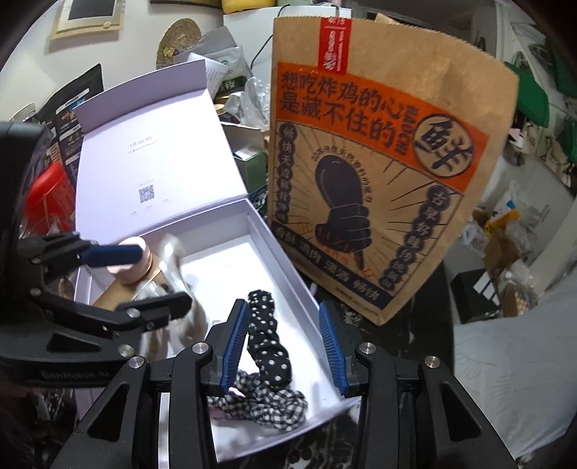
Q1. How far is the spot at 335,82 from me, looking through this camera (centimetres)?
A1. 10.2 centimetres

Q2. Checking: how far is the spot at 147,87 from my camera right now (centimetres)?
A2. 22.2 centimetres

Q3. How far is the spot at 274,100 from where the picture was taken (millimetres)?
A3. 136 millimetres

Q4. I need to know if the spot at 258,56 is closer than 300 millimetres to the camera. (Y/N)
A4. N

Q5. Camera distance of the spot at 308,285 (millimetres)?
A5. 233 millimetres

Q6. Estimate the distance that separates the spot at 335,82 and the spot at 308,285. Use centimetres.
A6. 19.0 centimetres

